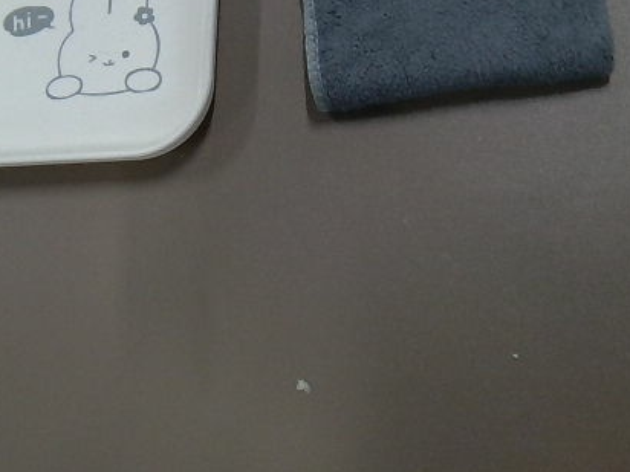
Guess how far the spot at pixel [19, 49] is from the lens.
35.5 cm
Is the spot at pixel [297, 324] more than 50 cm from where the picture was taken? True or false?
False
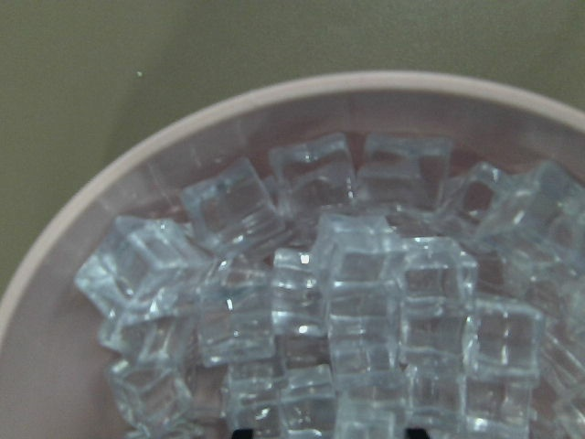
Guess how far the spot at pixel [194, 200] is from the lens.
13.5 cm
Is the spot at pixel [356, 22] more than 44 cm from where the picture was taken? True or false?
False
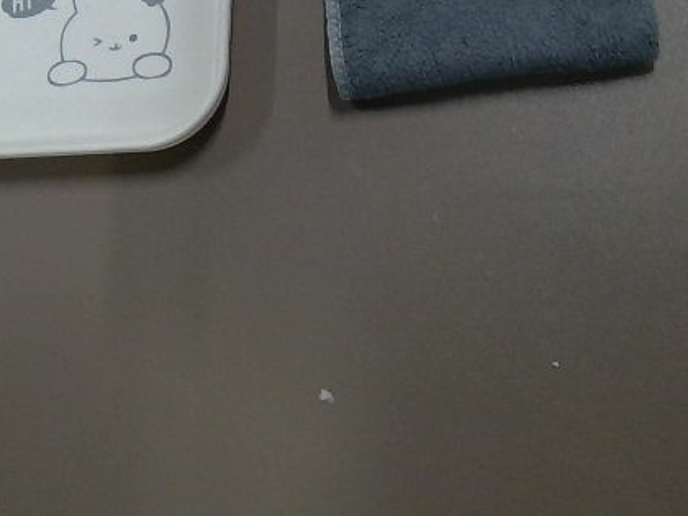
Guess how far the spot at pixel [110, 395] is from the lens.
30.9 cm
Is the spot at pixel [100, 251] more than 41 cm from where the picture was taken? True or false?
False
